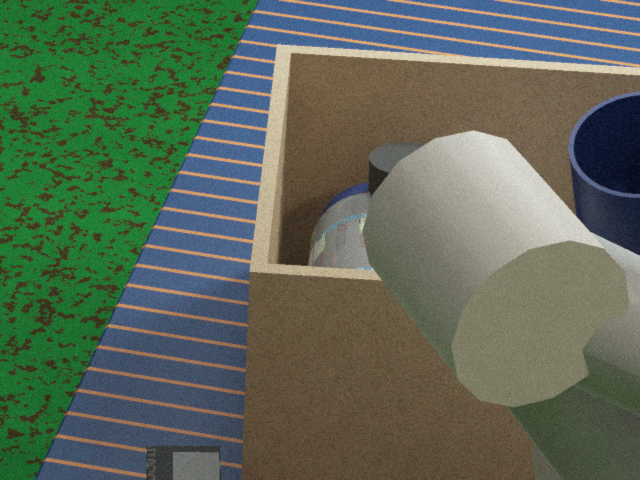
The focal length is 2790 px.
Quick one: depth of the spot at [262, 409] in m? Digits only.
1.65
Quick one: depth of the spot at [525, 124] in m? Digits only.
1.82
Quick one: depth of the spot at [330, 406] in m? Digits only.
1.64
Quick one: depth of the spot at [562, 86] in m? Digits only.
1.81
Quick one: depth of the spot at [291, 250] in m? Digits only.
1.89
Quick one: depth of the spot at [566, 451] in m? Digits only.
1.40
